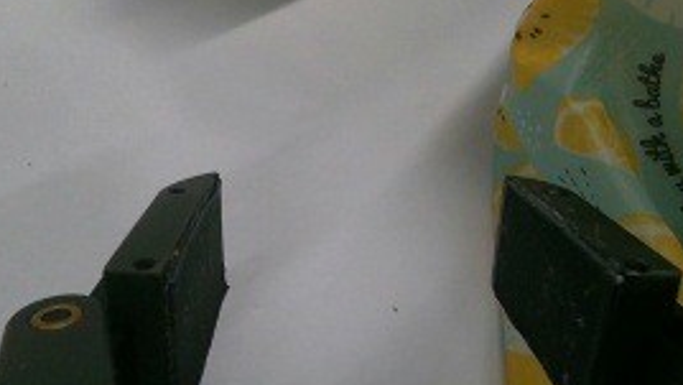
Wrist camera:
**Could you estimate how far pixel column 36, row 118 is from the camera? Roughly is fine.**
From the viewpoint of this photo, pixel column 36, row 118 is 14 cm away.

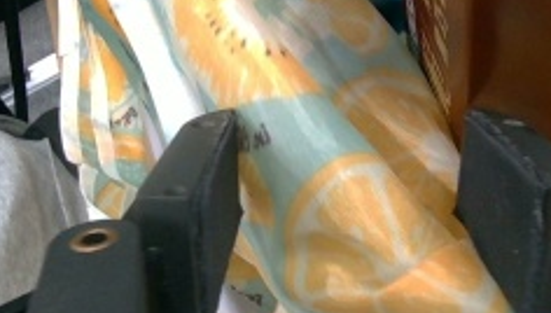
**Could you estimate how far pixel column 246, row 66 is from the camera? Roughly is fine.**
From the viewpoint of this photo, pixel column 246, row 66 is 10 cm away.

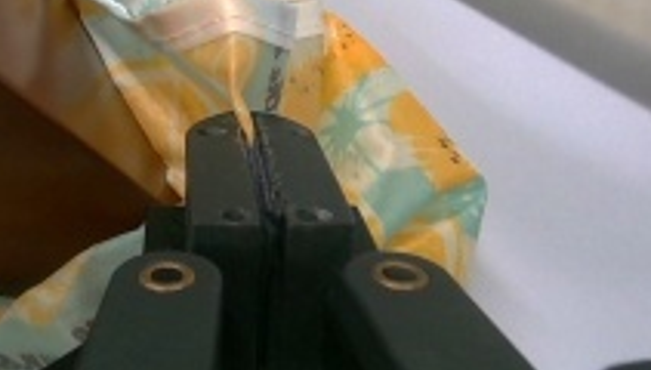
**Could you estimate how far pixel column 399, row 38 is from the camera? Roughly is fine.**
From the viewpoint of this photo, pixel column 399, row 38 is 19 cm away.

